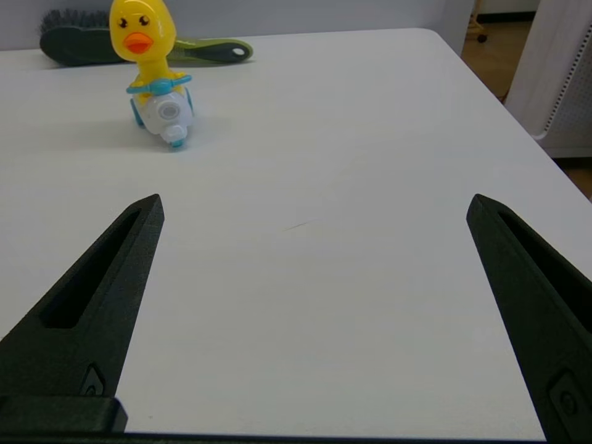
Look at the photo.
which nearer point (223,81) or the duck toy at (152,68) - the duck toy at (152,68)
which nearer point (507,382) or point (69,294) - point (69,294)
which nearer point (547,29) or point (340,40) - point (340,40)
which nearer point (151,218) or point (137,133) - point (151,218)
